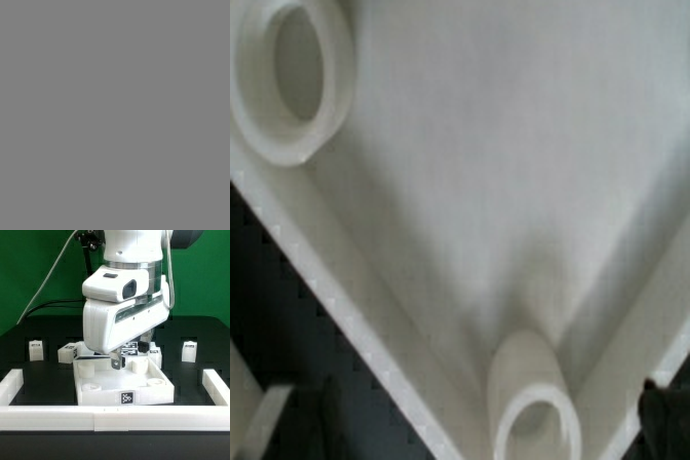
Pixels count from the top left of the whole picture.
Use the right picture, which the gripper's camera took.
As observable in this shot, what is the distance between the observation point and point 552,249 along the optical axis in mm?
149

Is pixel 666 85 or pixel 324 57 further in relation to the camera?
pixel 666 85

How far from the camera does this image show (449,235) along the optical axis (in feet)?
0.477

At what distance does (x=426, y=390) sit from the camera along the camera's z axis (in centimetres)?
13.5

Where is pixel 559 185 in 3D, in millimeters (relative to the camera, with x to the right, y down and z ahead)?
(40, -10, 145)

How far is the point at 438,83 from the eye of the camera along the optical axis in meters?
0.136

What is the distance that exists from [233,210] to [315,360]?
0.045 meters

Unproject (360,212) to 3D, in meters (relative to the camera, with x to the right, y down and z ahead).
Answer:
(-0.039, -0.004, 0.142)

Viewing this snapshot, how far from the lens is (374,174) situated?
14.0 centimetres

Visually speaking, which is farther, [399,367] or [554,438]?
[554,438]

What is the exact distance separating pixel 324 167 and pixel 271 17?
0.110 ft

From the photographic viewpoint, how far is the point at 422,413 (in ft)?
0.415

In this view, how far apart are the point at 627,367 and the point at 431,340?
0.261ft

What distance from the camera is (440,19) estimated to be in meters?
0.132

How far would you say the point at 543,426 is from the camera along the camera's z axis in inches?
6.33

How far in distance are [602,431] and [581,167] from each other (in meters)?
0.059

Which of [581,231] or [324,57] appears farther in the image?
[581,231]
